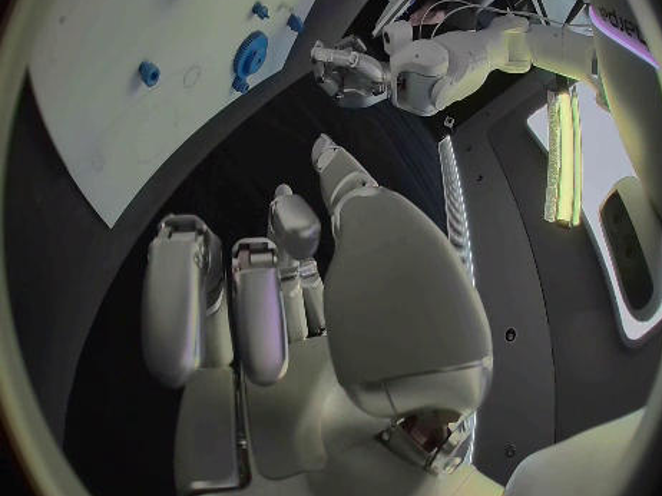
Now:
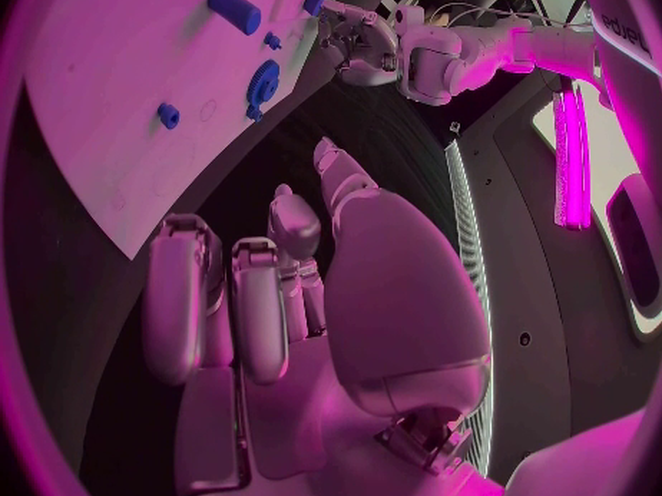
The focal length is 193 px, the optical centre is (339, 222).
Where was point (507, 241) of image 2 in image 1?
[497, 238]
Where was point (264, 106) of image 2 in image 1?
[251, 79]
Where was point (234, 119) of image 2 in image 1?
[219, 89]
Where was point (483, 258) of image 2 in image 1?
[472, 254]
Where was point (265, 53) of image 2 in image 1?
[253, 23]
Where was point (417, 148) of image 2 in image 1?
[410, 140]
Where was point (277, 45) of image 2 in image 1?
[265, 15]
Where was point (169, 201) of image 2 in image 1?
[151, 169]
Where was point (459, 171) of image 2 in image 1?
[451, 166]
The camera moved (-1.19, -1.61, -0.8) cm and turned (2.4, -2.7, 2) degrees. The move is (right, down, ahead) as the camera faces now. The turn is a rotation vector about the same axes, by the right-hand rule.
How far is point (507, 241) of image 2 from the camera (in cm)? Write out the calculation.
Match in image 1: (497, 238)
Lens distortion: too large to triangulate
Depth ≈ 126.9 cm
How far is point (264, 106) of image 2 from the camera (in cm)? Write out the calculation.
Match in image 1: (251, 79)
Lens distortion: too large to triangulate
Depth ≈ 30.9 cm
